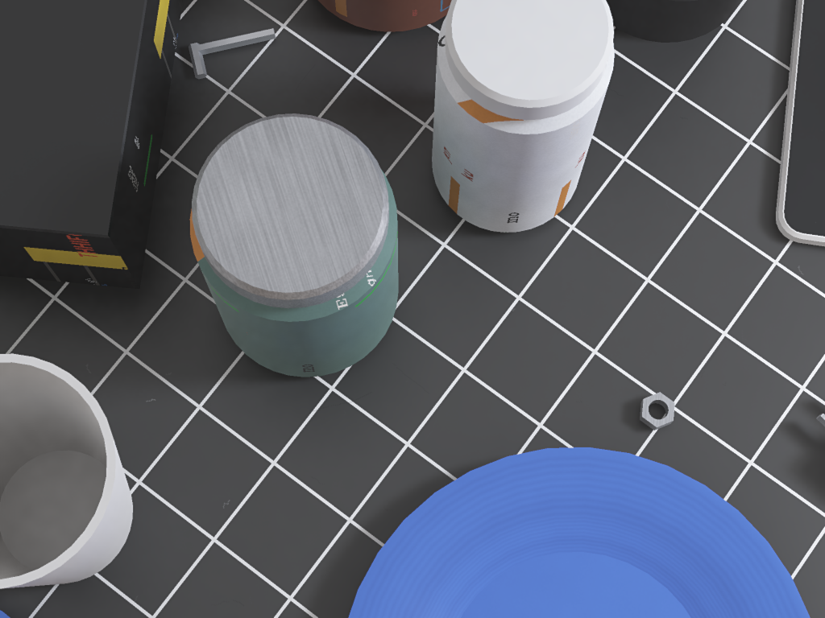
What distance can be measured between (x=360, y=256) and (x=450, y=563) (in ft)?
0.472

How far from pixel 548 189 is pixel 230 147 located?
0.438 ft

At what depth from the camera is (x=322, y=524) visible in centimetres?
63.0

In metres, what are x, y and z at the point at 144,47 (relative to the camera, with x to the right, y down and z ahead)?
(-0.106, -0.103, 0.618)

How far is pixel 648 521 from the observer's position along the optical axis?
620 mm

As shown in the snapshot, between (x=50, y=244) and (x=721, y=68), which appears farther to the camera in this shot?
(x=721, y=68)

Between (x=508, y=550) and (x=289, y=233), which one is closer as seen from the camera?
(x=289, y=233)

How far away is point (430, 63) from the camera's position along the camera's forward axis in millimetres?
684

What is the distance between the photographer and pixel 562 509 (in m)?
0.621

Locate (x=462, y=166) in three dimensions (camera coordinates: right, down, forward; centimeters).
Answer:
(1.9, -5.5, 60.4)

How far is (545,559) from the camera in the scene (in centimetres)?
62.3

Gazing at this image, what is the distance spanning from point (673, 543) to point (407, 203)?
0.180m

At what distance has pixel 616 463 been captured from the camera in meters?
0.622

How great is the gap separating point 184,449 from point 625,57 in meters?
0.254

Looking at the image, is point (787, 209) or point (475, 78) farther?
point (787, 209)

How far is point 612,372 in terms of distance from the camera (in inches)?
25.48

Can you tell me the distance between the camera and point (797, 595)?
608mm
